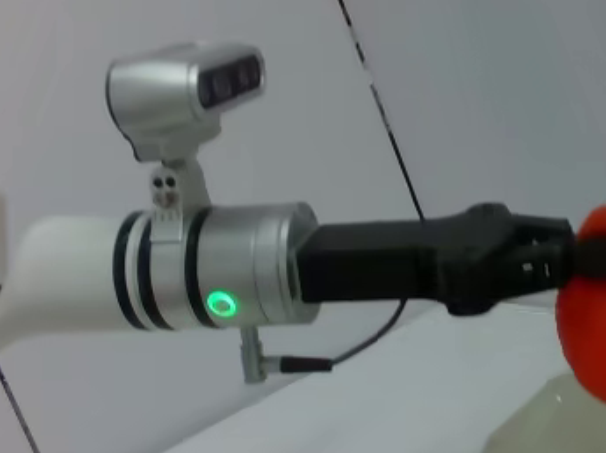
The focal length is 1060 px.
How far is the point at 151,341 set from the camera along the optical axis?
0.938 metres

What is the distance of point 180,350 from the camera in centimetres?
94.7

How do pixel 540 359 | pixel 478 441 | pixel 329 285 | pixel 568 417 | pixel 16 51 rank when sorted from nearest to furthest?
pixel 329 285, pixel 568 417, pixel 478 441, pixel 540 359, pixel 16 51

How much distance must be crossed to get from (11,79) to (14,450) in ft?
0.980

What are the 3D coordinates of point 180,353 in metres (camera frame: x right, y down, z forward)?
(-0.106, 0.111, 0.947)

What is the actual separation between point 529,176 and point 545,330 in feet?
0.412

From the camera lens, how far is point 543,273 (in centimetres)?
46.6

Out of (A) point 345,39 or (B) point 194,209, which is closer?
(B) point 194,209

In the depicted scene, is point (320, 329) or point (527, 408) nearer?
point (527, 408)

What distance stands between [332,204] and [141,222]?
474mm

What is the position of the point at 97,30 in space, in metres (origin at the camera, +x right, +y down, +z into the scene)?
(-0.169, -0.163, 0.909)

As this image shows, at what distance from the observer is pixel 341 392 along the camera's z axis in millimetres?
895

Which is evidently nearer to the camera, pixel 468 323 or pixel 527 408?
pixel 527 408

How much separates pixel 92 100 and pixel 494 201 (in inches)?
13.68

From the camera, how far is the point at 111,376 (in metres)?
0.927

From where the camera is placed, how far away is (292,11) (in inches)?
38.17

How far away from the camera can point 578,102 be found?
2.468ft

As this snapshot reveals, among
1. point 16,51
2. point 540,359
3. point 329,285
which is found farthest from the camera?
point 16,51

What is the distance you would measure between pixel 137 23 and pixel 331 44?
0.176m

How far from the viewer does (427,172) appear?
979 millimetres

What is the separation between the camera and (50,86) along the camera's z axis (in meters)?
0.898

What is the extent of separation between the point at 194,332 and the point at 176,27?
0.266 m

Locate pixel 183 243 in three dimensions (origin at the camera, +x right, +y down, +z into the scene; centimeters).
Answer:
(-5.6, 0.8, 51.6)
